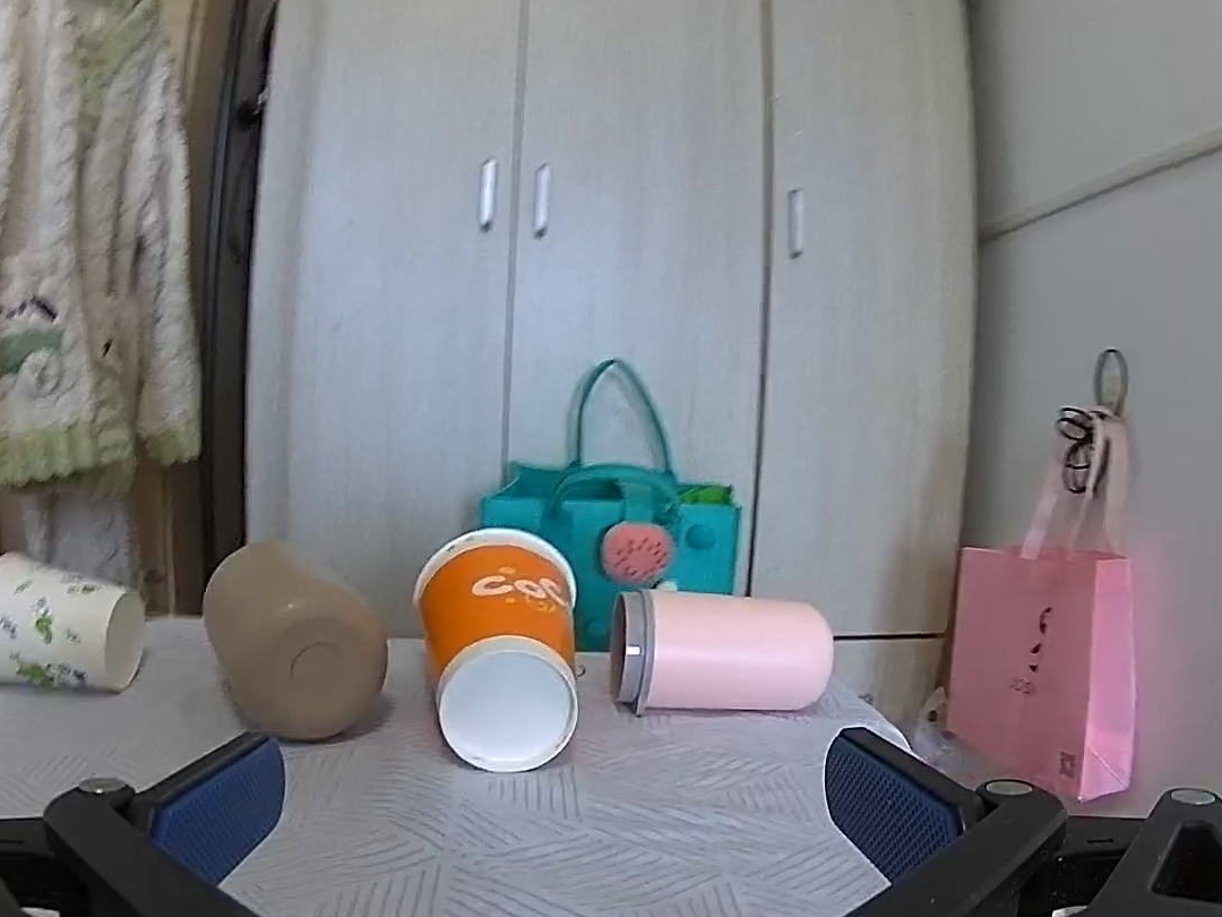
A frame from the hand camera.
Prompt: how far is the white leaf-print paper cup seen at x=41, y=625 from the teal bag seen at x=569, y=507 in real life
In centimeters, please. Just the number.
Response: 62.8

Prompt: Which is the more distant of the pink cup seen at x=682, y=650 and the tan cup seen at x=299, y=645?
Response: pink cup

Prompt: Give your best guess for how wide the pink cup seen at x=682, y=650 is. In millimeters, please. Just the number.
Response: 59

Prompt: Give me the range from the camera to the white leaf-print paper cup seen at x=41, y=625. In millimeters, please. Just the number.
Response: 362

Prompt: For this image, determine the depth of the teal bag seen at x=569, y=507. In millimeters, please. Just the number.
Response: 921

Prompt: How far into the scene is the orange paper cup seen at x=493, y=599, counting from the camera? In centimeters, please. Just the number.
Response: 38.2

